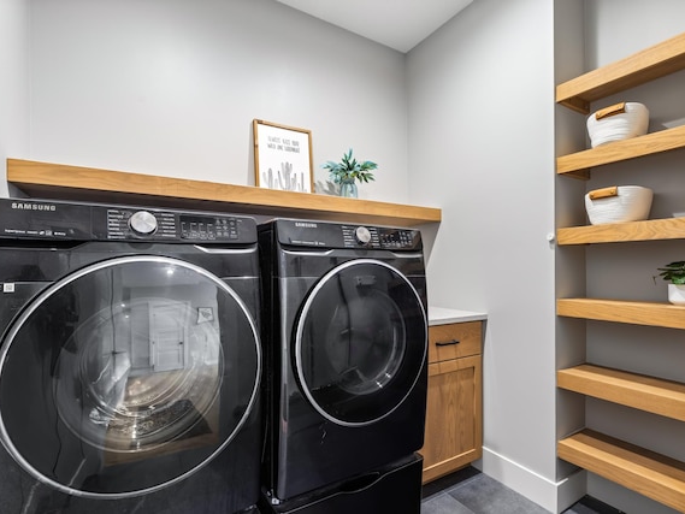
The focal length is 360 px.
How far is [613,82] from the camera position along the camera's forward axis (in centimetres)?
153

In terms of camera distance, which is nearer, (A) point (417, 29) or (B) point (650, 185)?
(B) point (650, 185)

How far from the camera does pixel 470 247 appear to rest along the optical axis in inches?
81.1

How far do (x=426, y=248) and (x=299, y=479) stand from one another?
160cm

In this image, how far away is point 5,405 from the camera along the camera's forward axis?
0.75 metres

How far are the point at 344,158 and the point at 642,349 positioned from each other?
1700mm

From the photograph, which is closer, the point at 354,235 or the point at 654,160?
the point at 354,235

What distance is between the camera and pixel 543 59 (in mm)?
1702

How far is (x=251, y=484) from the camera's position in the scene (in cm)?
106

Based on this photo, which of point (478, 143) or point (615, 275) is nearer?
point (615, 275)

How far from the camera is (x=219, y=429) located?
0.99 m

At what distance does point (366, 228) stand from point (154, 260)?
2.41ft

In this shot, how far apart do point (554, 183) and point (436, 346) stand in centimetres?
92

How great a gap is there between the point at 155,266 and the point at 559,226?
5.45ft

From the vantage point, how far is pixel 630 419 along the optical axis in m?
1.61

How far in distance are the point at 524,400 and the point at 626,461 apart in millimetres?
408

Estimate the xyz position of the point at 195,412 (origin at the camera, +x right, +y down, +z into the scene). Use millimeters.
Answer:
(-407, 428, 968)

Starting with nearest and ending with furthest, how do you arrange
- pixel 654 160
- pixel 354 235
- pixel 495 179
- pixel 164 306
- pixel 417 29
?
pixel 164 306 < pixel 354 235 < pixel 654 160 < pixel 495 179 < pixel 417 29

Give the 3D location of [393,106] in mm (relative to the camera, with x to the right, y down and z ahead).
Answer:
(348, -1047, 2488)

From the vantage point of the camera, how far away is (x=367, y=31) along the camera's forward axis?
2.30m

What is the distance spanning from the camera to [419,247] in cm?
147

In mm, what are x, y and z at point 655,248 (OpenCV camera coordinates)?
(1308, -36, 1544)

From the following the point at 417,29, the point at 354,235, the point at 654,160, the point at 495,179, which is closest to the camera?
the point at 354,235
